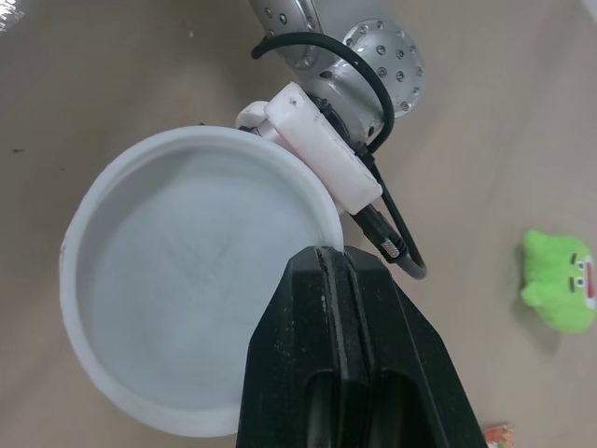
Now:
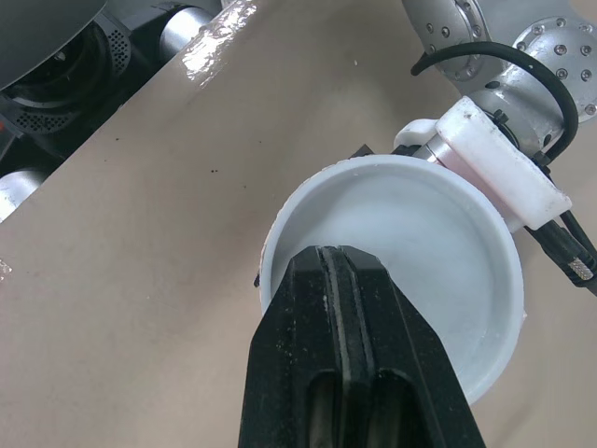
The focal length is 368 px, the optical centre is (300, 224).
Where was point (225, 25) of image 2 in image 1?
out of view
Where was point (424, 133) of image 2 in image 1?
[260, 116]
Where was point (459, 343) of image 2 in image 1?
hidden
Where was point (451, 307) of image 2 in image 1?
hidden
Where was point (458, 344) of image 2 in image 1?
hidden
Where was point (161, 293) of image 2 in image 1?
out of view
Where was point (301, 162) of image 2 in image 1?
[133, 141]
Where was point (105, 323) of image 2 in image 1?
out of view
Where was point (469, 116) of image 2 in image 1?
[294, 102]
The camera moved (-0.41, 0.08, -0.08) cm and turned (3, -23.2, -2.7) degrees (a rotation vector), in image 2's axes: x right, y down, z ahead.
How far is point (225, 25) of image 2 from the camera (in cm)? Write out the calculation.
In image 1: out of view, so can't triangulate
Depth ≈ 24.2 cm
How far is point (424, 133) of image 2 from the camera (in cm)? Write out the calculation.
In image 1: (260, 116)
Lens distortion: small
With the camera's turn undone = (260, 116) rotated by (-3, 23.2, 2.7) degrees = (417, 135)
Parallax in x = 417 - 424 = -7 px, too small to triangulate
Depth ≈ 15.1 cm
